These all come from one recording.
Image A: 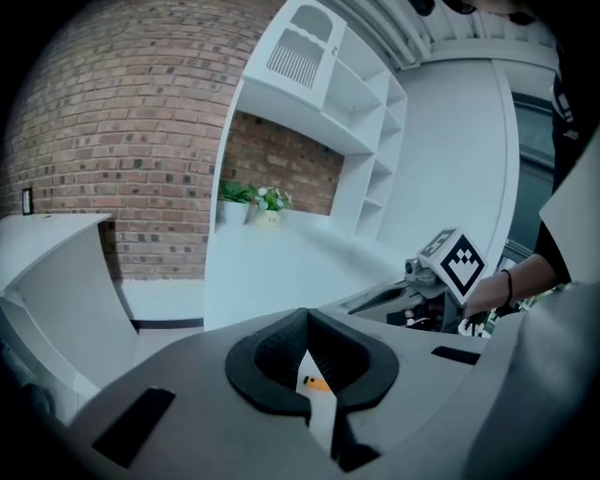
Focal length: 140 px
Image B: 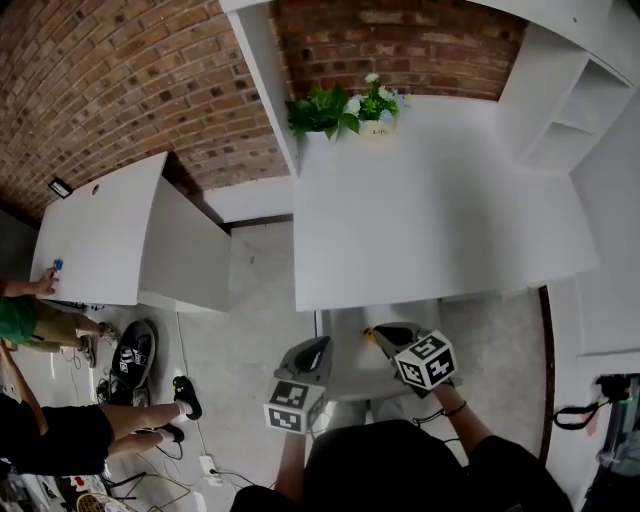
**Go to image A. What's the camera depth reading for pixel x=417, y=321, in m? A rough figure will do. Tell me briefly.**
Depth: 0.13 m.

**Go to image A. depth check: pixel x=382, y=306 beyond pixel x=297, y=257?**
no

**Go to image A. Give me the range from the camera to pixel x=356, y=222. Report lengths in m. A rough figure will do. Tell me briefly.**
It's roughly 0.79 m from the lens.

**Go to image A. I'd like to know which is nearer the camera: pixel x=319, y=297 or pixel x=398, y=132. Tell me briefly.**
Going with pixel x=319, y=297.

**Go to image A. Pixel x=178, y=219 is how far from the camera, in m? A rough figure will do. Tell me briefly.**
Close to 0.56 m.

